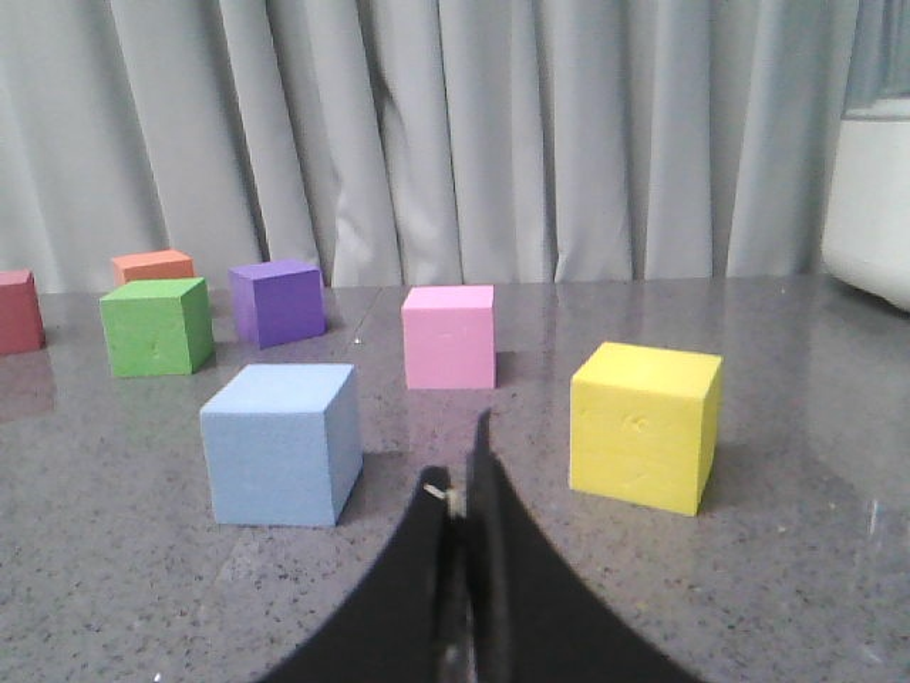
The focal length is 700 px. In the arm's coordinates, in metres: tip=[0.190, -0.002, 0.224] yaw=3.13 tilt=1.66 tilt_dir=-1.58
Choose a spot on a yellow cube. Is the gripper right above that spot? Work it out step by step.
Yellow cube: pixel (646, 404)
Going straight down, the gripper lands: below the picture
Error right in the picture ≈ 0.079 m
Error up in the picture ≈ 0.201 m
Picture right, in the arm's axes = (cos(yaw), sin(yaw)) = (cos(3.13), sin(3.13)) = (-1.000, 0.012)
Picture up, in the arm's axes = (-sin(yaw), cos(yaw)) = (-0.012, -1.000)
Move = error right · picture right + error up · picture up = 0.079 · (-1.000, 0.012) + 0.201 · (-0.012, -1.000) = (-0.081, -0.200) m
New position = tip + move = (0.190, -0.002) + (-0.081, -0.200) = (0.109, -0.202) m
Length of the move = √((-0.081)² + (-0.200)²) = 0.216 m
Lined up (within 0.02 m)? 0.216 ≥ 0.02, so no
